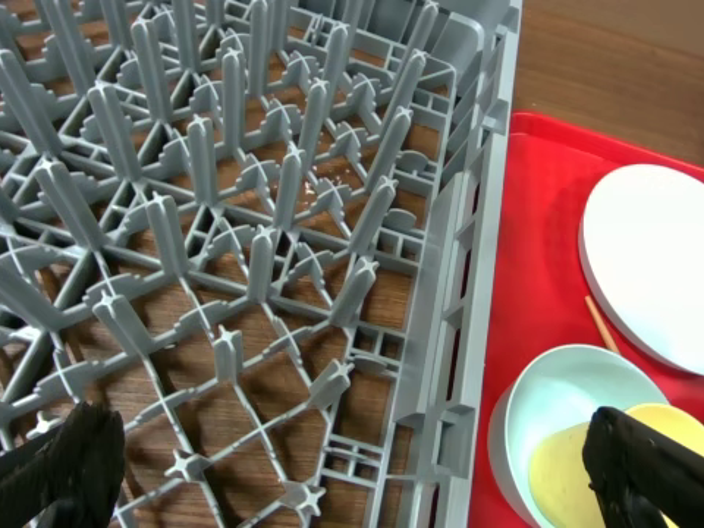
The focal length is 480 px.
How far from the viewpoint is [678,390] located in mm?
346

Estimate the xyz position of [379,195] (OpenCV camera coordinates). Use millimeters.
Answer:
(15, -37, 261)

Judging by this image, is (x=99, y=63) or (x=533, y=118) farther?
(x=533, y=118)

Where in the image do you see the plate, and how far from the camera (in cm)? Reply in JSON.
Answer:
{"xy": [685, 264], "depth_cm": 39.4}

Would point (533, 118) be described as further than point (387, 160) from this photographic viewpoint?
Yes

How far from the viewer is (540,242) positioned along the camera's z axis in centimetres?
37.7

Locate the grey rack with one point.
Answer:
(181, 220)

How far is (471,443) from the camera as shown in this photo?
0.664ft

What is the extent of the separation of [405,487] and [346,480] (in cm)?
3.4

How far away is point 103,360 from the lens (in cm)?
26.2

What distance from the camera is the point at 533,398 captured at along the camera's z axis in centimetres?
31.3

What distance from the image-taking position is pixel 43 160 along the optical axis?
11.78 inches

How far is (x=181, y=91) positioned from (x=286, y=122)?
0.270 ft

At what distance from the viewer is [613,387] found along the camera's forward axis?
11.86 inches

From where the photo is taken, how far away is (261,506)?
0.259 m

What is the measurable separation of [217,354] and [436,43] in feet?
1.059

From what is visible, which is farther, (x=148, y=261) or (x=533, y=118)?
(x=533, y=118)

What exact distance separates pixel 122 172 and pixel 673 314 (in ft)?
1.363

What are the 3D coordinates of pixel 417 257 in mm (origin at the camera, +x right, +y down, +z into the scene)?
(46, -5, 336)
